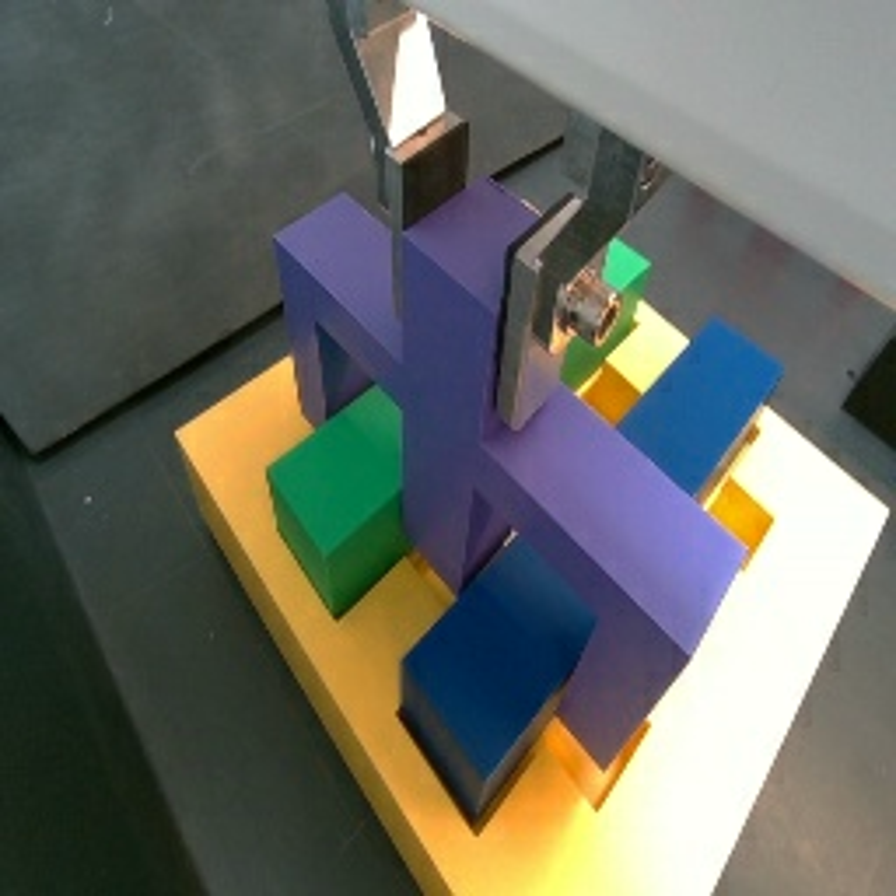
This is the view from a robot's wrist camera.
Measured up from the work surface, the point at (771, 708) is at 2.1in.
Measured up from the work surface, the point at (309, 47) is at 3.4in.
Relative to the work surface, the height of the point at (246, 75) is 3.4in.
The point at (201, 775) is 0.0in above the work surface.
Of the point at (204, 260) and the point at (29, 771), the point at (204, 260) is lower.
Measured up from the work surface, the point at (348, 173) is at 1.6in.
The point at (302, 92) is 2.9in above the work surface.
